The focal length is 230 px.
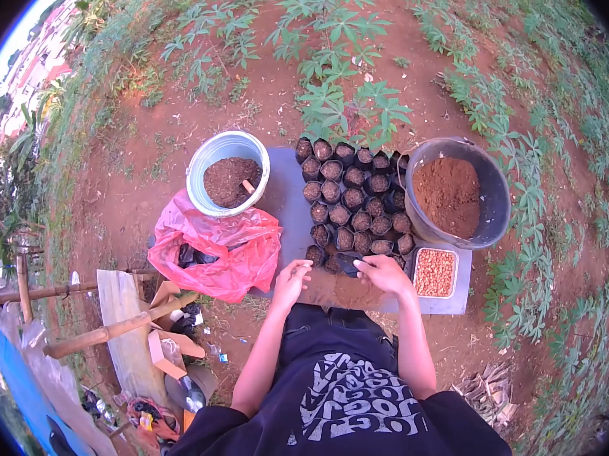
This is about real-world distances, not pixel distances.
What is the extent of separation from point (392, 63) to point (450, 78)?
1.649 feet

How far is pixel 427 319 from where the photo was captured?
52.33 inches

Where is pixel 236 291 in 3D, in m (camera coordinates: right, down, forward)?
(-0.191, 0.178, 0.617)

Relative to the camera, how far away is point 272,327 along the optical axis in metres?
0.44

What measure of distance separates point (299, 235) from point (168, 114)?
6.468ft

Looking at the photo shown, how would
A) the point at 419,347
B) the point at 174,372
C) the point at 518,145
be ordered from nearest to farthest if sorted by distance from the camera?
the point at 419,347 < the point at 174,372 < the point at 518,145

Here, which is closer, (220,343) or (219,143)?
(219,143)

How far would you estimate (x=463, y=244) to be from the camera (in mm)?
450

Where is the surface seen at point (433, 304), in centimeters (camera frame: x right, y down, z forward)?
(41.6, 24.6, 64.4)

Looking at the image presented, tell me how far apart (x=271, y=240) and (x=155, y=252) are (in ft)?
1.30

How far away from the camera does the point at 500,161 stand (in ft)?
3.29

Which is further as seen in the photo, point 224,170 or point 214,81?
point 214,81

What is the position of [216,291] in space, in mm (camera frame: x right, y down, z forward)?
(-253, 180, 619)

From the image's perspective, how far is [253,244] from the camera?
72.1cm

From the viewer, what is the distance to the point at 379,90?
1.05 meters

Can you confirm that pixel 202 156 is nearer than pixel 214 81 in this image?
Yes

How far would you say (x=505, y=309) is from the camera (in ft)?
3.96

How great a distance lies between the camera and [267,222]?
677 millimetres

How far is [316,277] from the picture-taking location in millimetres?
704

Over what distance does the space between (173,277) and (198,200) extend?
0.859 feet

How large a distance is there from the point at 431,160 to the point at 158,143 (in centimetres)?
210.4

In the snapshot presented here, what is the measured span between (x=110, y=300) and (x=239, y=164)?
4.700ft

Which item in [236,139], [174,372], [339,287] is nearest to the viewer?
[236,139]
